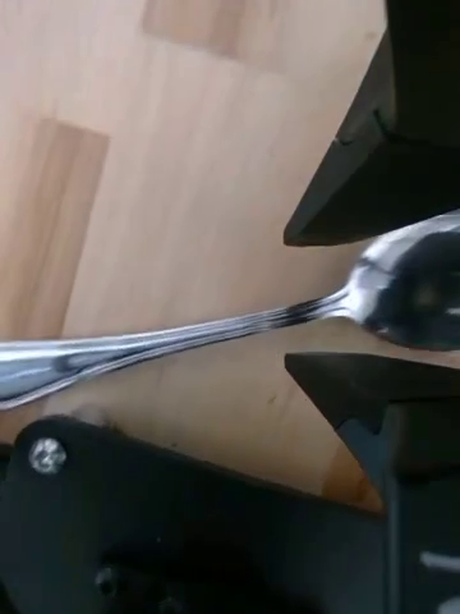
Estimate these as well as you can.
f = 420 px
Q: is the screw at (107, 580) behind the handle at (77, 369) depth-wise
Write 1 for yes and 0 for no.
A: 0
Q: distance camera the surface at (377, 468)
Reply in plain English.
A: I'd estimate 0.059 m.
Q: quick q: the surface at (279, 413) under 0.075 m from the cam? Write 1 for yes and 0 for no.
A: 0
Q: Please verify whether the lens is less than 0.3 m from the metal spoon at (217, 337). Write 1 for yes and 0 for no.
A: 1
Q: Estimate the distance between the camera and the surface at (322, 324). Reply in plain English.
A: It's 0.125 m away.
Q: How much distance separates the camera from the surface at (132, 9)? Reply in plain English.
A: Approximately 0.122 m.
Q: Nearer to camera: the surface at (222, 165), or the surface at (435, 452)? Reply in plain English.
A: the surface at (435, 452)
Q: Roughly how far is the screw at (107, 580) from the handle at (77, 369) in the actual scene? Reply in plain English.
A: roughly 0.059 m
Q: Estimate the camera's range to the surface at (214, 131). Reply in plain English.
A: Close to 0.123 m.
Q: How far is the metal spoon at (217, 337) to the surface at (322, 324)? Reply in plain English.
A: My estimate is 0.032 m.
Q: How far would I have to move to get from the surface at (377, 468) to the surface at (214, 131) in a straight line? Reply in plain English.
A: Around 0.102 m.
